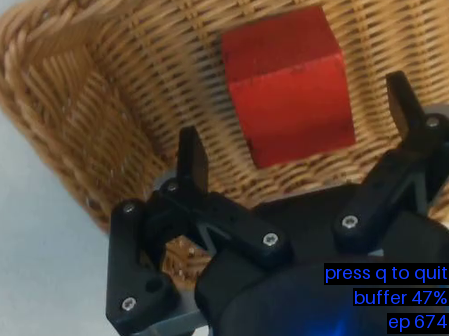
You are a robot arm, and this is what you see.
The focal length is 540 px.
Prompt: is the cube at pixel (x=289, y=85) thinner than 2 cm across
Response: Nope

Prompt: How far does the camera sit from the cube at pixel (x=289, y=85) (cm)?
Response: 22.5 cm

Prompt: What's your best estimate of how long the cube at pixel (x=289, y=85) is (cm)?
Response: 7.0 cm

